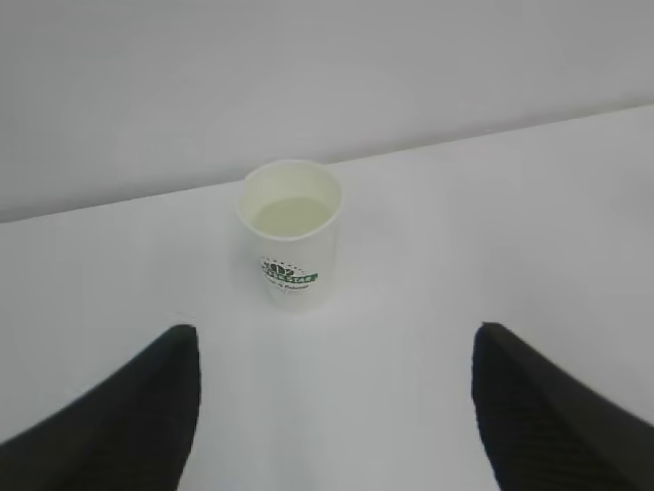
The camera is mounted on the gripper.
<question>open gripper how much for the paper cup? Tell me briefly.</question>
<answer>0.06 metres</answer>
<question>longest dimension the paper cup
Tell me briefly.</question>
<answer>0.13 metres or so.</answer>
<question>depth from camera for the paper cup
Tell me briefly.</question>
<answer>The paper cup sits about 0.42 metres away.</answer>
